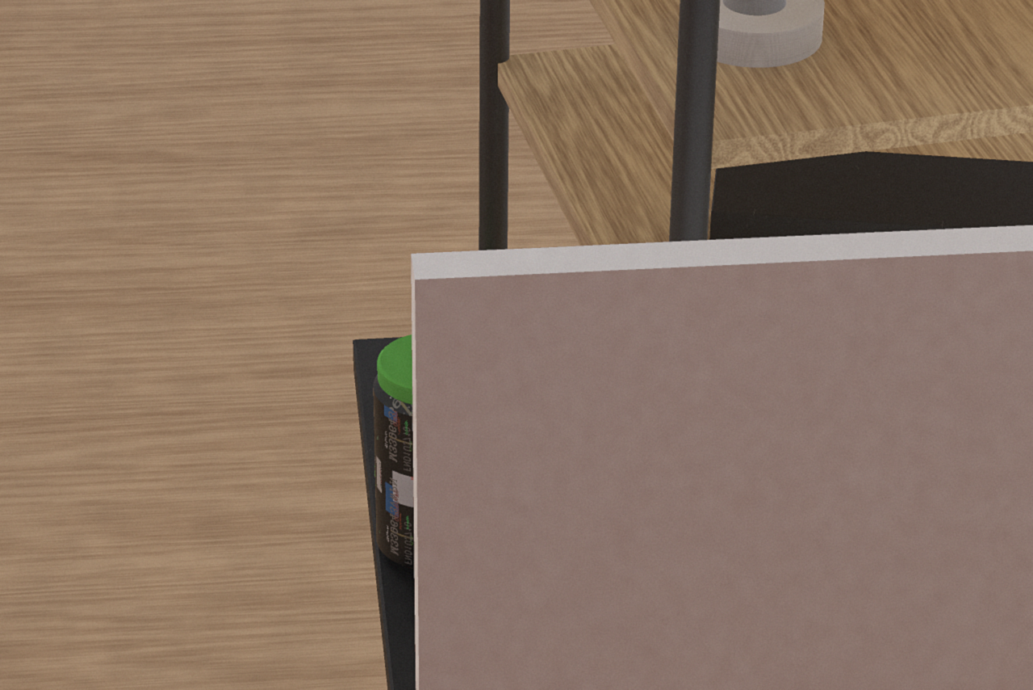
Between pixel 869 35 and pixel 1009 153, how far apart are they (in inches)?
9.63

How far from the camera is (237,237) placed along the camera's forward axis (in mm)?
3568

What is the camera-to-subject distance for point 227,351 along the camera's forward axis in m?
3.352

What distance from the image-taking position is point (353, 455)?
318.1cm

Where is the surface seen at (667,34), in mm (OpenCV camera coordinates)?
(76, -157, 1465)

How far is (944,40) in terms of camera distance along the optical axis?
1462mm

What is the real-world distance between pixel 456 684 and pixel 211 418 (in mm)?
1988

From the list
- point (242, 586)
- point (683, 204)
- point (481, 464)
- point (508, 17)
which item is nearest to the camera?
point (481, 464)

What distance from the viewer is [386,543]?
1.868 metres

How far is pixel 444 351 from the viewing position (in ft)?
3.872

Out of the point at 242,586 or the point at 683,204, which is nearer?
the point at 683,204

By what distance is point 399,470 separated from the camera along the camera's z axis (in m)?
1.827

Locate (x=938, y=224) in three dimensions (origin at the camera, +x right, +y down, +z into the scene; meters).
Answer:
(0.222, -0.063, 1.523)

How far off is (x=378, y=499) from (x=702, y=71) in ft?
1.953

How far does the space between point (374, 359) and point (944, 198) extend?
63.4 centimetres

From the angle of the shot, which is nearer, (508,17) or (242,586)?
(508,17)

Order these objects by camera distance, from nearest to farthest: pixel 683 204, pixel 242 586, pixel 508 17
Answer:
pixel 683 204, pixel 508 17, pixel 242 586

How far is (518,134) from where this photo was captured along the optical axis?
3794 millimetres

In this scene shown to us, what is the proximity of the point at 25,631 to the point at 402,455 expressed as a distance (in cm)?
119.6

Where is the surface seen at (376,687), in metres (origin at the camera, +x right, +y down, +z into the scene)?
(-0.138, 0.336, 2.850)

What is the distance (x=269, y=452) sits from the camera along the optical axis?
3.184m

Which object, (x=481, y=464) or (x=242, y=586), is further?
(x=242, y=586)
